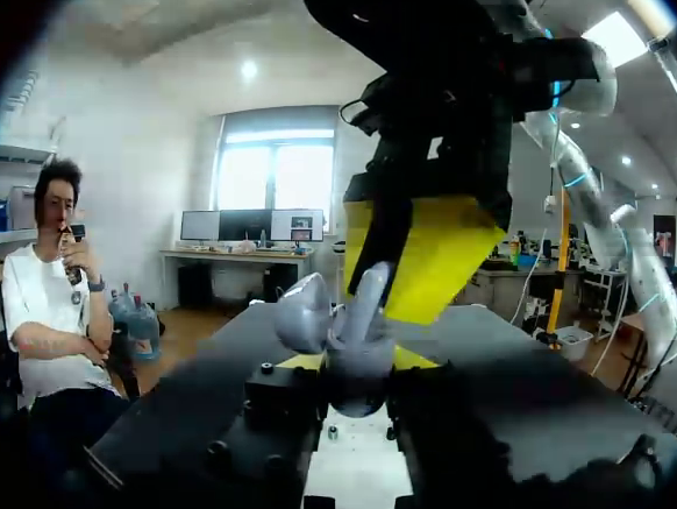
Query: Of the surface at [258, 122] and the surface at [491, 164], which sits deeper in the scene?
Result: The surface at [258, 122].
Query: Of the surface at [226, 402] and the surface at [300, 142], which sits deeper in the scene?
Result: The surface at [300, 142].
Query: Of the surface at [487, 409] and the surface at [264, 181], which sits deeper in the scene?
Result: The surface at [264, 181].
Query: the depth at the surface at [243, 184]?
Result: 289 cm.
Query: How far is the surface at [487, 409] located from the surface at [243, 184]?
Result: 320 cm.
